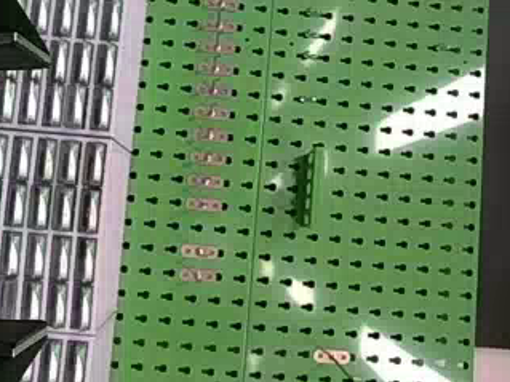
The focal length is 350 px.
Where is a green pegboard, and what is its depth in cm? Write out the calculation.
Location: (352, 149)
Edge pixels: (132, 184), (479, 198)
Size in pixels = √((479 - 132)² + (198 - 184)²) = 347 px
Actual size ≈ 76.3 cm
Depth = focal length · actual size / size in pixels = 350 · 76.3 / 347 = 77.0 cm
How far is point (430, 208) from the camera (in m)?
0.754
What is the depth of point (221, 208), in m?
0.743
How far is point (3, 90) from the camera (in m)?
0.588
